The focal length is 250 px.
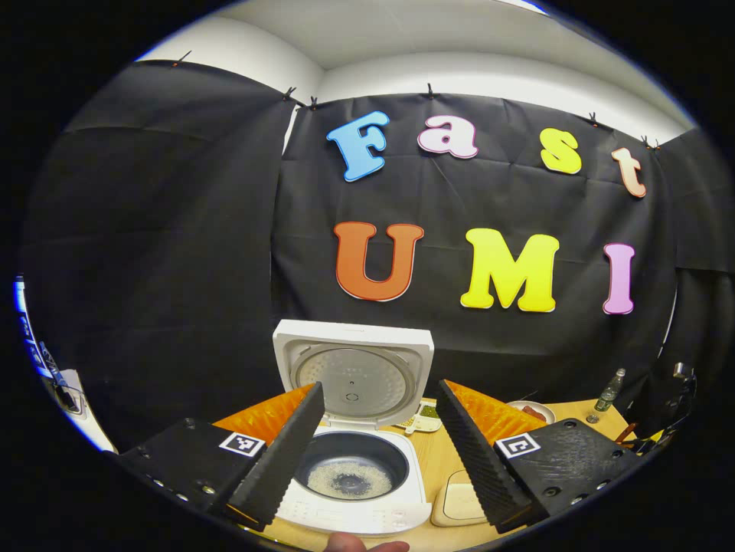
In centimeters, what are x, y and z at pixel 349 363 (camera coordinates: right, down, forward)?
(-2.8, 14.3, 33.1)

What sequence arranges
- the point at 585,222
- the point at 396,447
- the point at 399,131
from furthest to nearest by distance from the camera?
the point at 399,131 → the point at 585,222 → the point at 396,447

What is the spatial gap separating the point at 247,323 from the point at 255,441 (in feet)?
2.725

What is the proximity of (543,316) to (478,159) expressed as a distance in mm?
642

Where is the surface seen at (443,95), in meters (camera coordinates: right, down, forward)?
(0.277, -0.817, 0.681)

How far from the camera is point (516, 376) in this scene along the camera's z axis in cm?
67.1

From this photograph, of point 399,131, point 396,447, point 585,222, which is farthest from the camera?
point 399,131

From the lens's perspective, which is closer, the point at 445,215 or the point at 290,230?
the point at 445,215

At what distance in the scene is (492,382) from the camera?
694 millimetres

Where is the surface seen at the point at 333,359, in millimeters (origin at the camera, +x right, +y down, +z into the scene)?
(-51, 136, 330)

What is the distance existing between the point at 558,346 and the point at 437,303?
0.484 meters

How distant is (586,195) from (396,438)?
0.989 m

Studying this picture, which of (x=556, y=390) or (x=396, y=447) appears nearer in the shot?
(x=396, y=447)

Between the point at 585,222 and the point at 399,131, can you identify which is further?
the point at 399,131

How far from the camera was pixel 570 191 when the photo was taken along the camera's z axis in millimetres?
576

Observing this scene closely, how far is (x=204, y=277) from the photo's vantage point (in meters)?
0.664

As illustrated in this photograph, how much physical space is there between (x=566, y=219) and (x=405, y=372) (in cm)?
76.5

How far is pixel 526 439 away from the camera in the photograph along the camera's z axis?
2.23 inches

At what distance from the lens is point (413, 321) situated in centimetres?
78.3

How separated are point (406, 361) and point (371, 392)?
0.094 m

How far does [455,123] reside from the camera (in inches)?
26.92

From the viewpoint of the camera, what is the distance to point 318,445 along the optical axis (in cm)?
33.5

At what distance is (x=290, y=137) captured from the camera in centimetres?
85.6
